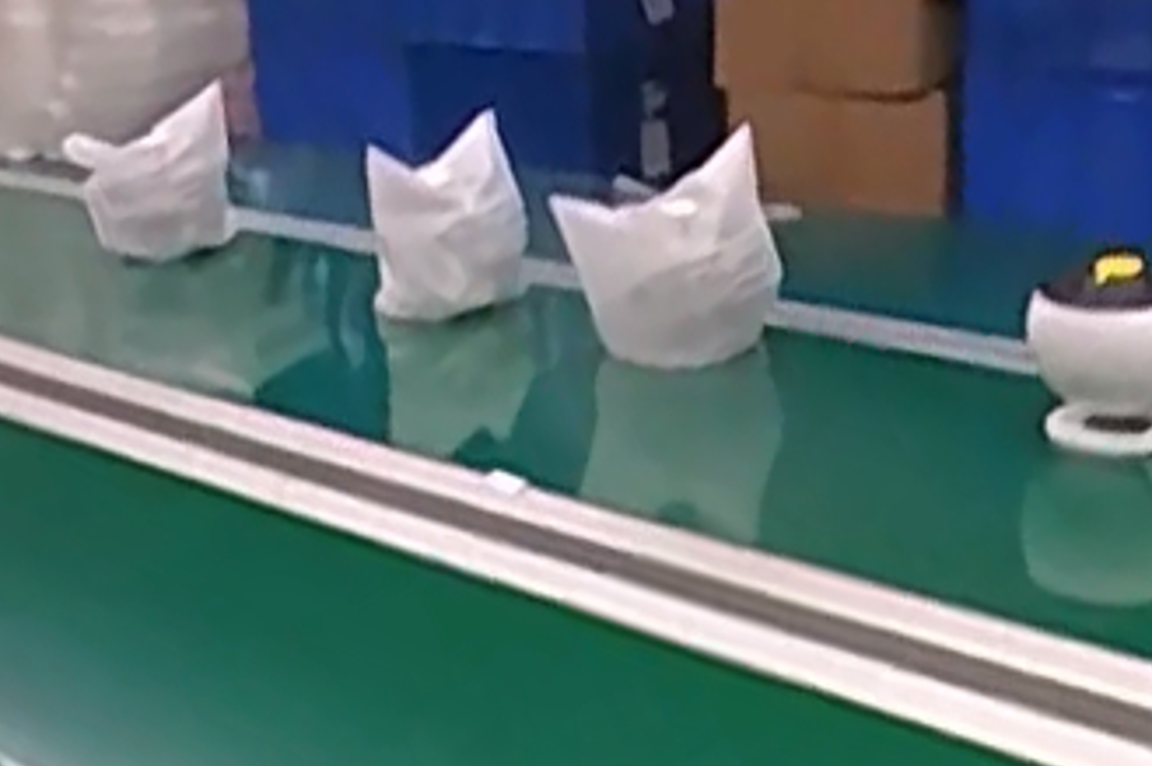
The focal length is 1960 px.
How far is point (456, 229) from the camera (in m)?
1.753
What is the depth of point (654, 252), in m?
1.489
